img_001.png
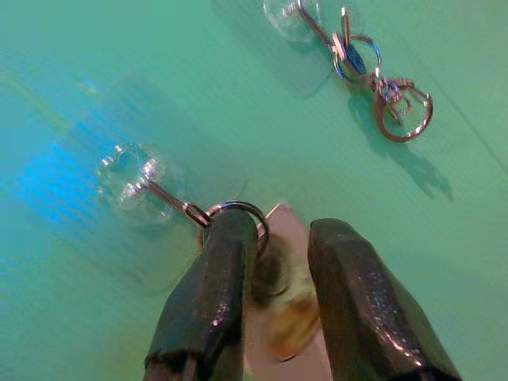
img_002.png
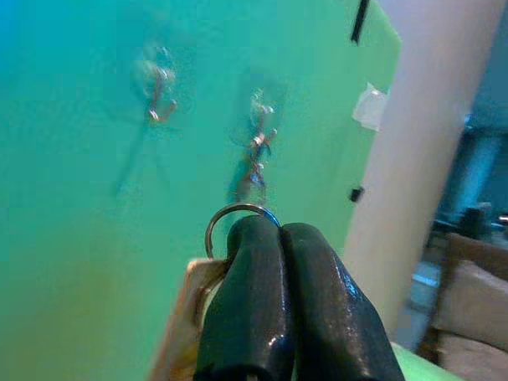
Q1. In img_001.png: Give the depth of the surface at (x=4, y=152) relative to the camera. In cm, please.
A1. 9.9 centimetres

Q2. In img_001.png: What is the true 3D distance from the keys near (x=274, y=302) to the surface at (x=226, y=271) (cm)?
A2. 5.8 centimetres

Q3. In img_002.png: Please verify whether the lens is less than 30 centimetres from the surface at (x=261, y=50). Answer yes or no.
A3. Yes

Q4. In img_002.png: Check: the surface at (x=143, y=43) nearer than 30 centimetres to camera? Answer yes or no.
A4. Yes

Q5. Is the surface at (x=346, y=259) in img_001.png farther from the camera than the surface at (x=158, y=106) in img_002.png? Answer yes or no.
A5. No

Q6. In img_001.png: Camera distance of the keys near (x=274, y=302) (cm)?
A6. 11.8 centimetres

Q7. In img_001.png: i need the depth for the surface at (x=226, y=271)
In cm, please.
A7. 6.7 centimetres

